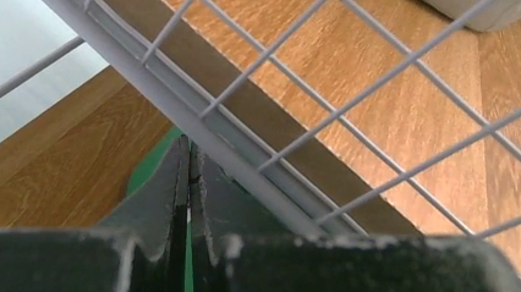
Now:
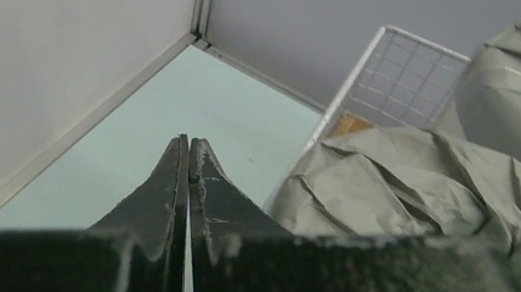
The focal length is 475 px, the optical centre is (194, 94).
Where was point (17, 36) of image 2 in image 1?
out of view
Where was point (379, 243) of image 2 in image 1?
on the gripper
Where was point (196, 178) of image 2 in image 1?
on the gripper
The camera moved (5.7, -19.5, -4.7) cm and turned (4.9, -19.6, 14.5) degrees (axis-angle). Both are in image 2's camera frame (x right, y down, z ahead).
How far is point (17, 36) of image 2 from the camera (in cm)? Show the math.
Match in image 1: out of view, so can't triangulate
Depth by eye ≈ 57.9 cm
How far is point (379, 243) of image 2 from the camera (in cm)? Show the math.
Match in image 1: it moves with the camera, so can't triangulate
Depth by eye ≈ 3.4 cm
